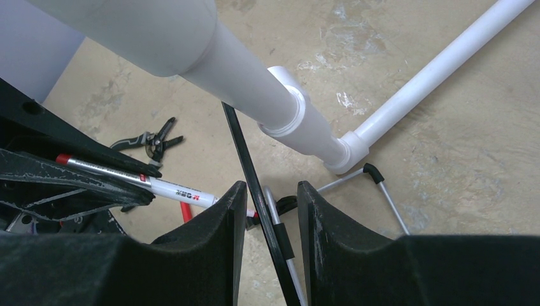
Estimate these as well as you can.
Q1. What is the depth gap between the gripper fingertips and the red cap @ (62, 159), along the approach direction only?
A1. Around 1.1 inches to go.

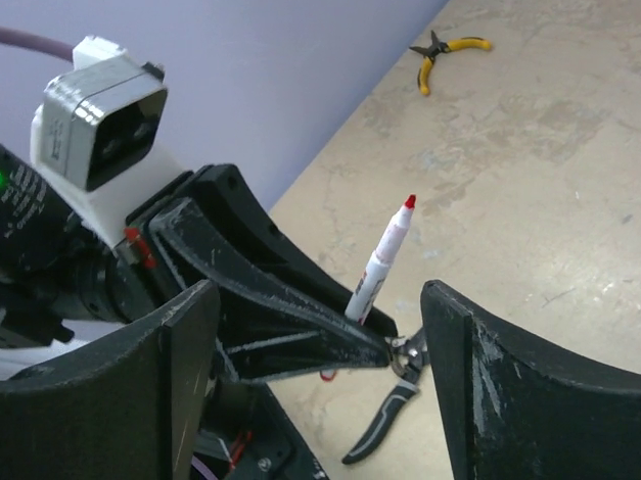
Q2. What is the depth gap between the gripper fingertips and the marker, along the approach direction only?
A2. Around 1.6 inches to go.

